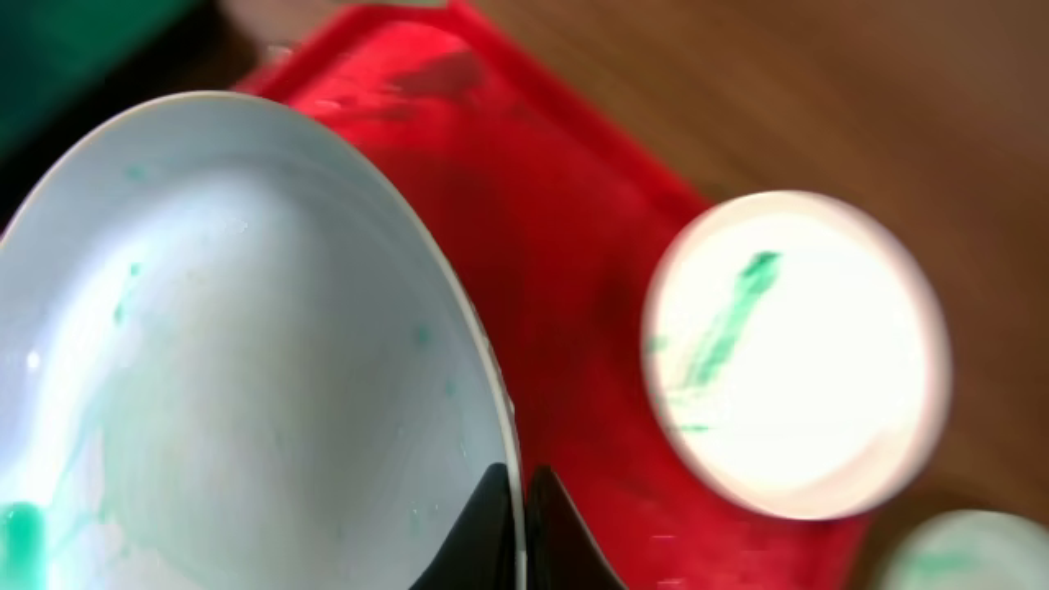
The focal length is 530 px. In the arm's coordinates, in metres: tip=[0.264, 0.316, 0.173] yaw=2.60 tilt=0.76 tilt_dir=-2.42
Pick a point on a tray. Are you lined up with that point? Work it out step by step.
Tray: pixel (554, 212)
Going straight down, the gripper lands at: (418, 462)
Gap right in the image ≈ 0.072 m
Gap up in the image ≈ 0.145 m
Image right, in the arm's axes = (cos(yaw), sin(yaw)) = (cos(2.60), sin(2.60)) = (-0.857, 0.516)
Image up, in the arm's axes = (-sin(yaw), cos(yaw)) = (-0.516, -0.857)
Move = gap right × image right + gap up × image up = 0.072 × (-0.857, 0.516) + 0.145 × (-0.516, -0.857) = (-0.137, -0.087) m
Target = tip + move = (0.264, 0.316) + (-0.137, -0.087) = (0.127, 0.229) m
Length of the move = √((-0.137)² + (-0.087)²) = 0.162 m
Lined up (within 0.02 m)? 0.162 ≥ 0.02, so no
